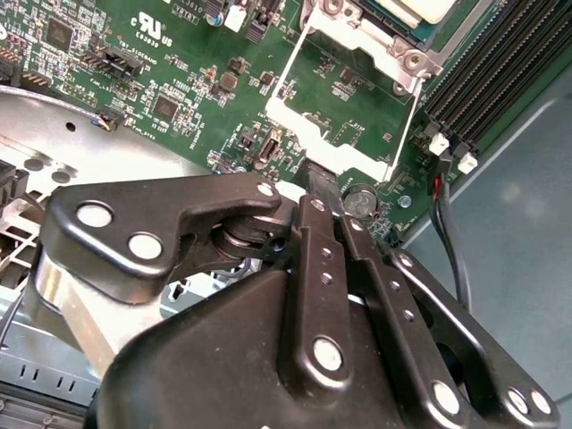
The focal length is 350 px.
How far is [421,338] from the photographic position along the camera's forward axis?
0.080 m

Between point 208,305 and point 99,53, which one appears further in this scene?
point 99,53

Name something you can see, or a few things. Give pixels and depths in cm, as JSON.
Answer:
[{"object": "cpu cover", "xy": [362, 40], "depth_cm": 16.0}, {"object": "coin battery", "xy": [359, 204], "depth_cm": 21.1}]

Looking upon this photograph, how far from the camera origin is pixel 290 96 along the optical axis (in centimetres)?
18.4

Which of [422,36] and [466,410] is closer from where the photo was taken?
[466,410]

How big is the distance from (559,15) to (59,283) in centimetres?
21.7

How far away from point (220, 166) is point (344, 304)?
0.470 ft

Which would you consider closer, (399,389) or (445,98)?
(399,389)

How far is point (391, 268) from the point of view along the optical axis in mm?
105

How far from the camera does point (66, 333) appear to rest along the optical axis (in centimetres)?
7.9

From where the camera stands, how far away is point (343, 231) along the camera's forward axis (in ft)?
0.403

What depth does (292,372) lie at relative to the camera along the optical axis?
0.061 meters

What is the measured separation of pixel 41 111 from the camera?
0.676 ft

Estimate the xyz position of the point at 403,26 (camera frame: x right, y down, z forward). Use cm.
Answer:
(5.4, -8.5, 15.9)

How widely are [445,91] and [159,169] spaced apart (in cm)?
17.2

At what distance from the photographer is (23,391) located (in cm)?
19.1

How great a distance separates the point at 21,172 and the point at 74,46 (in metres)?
0.067

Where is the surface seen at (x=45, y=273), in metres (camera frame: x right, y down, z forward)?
(-0.050, 0.013, 0.073)
